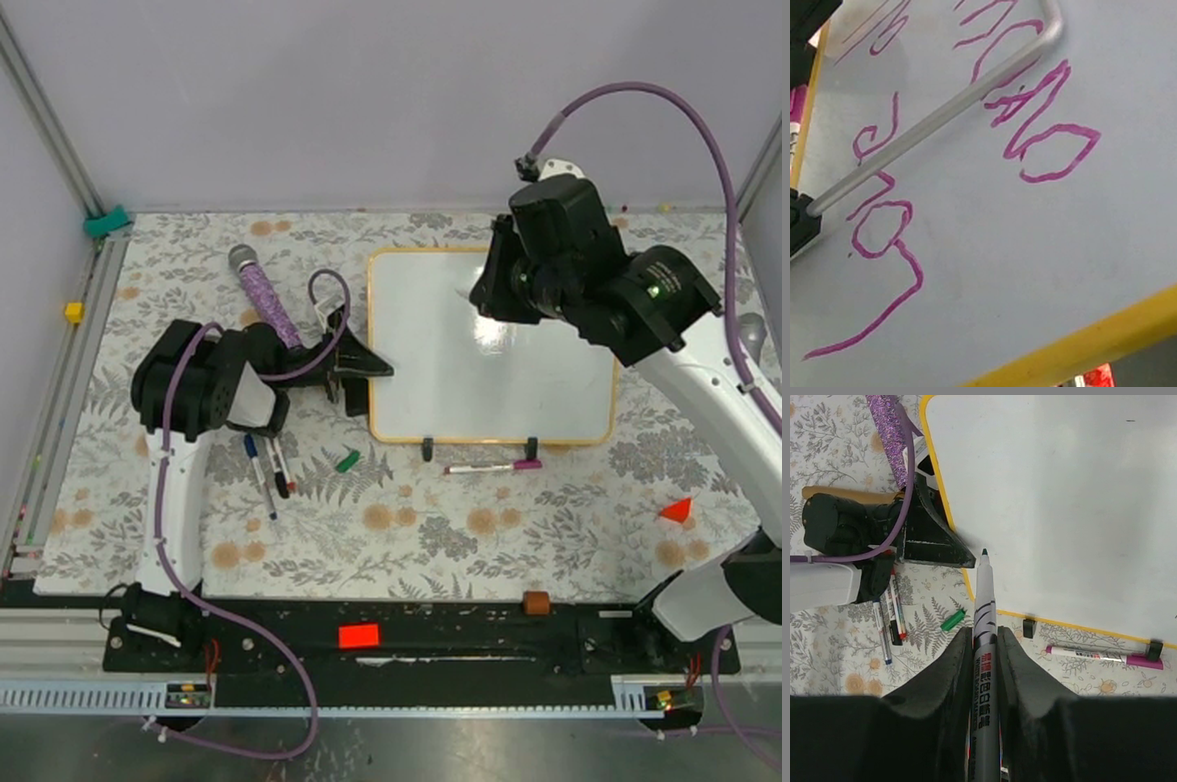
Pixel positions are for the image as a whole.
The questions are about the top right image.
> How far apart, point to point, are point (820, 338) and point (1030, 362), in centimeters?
roughly 7.2 centimeters
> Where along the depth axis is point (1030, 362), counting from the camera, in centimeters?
Somewhere near 12.4 centimeters.
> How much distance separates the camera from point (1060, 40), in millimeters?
Estimated at 176 millimeters.
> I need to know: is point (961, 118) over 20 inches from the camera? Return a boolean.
False
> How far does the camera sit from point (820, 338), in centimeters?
Roughly 16.8 centimeters from the viewpoint.
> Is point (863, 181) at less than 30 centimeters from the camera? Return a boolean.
True
